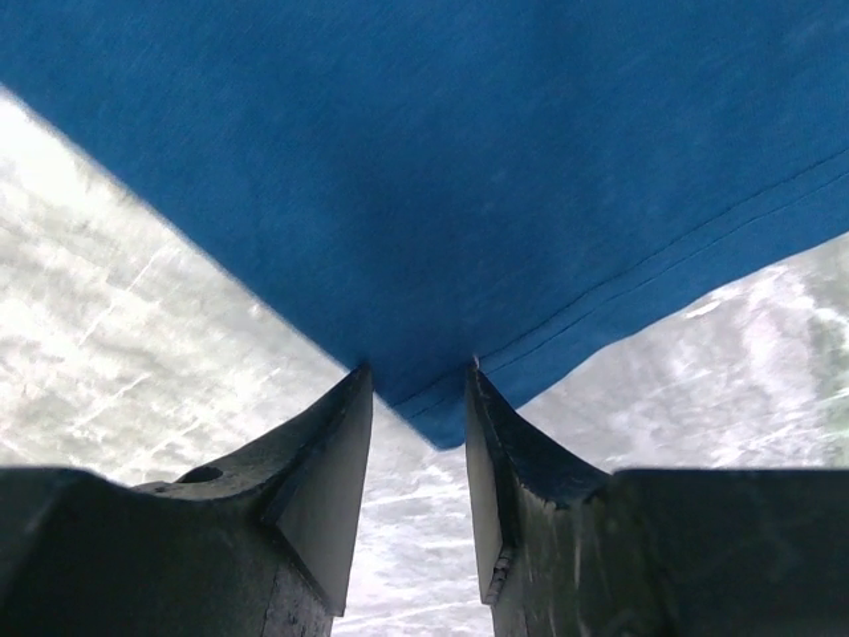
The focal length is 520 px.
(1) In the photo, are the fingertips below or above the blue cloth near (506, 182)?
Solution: below
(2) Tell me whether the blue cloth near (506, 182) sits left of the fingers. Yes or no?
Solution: no
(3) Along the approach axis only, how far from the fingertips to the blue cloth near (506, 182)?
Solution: 18 millimeters
